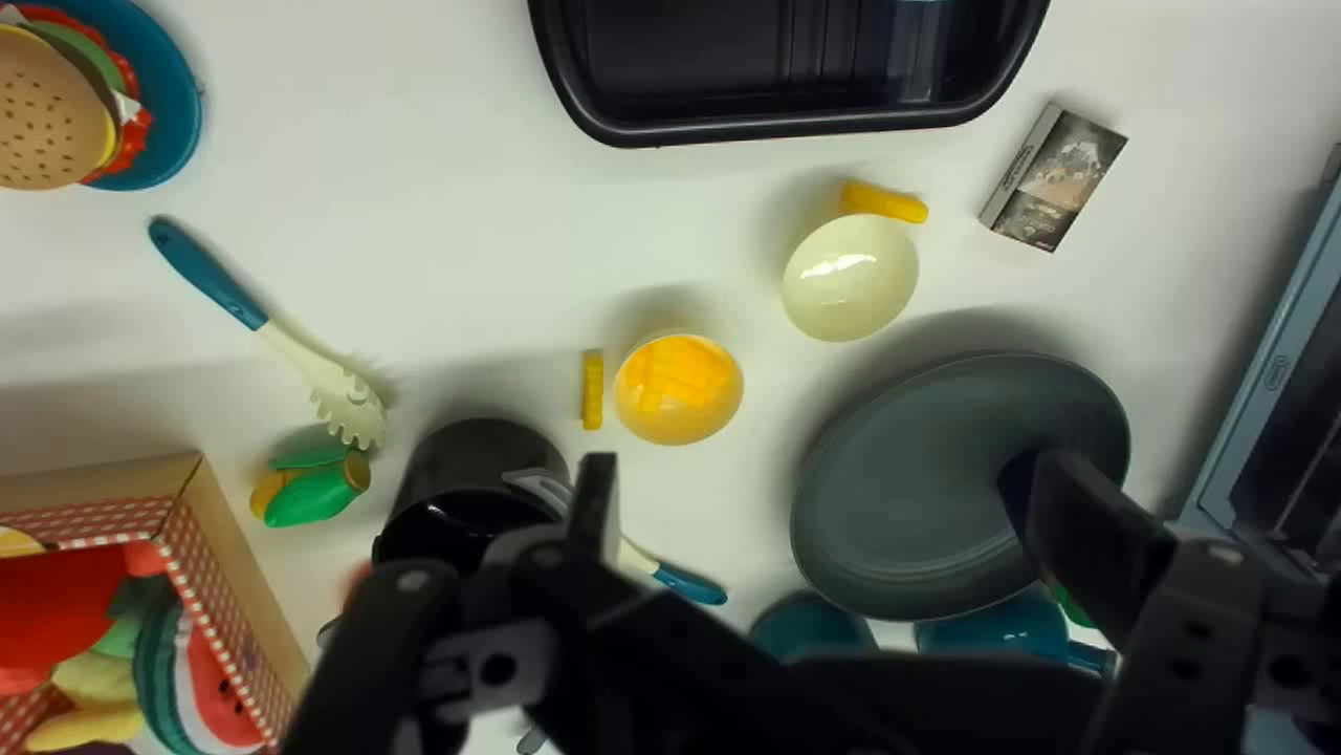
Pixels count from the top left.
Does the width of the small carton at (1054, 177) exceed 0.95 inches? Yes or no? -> Yes.
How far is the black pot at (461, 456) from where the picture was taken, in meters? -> 0.45 meters.
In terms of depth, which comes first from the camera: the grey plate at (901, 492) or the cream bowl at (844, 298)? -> The cream bowl.
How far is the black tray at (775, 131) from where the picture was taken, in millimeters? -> 399 millimeters.
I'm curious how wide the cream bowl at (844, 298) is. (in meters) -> 0.08 meters.
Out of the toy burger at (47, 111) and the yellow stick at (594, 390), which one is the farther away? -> The yellow stick.
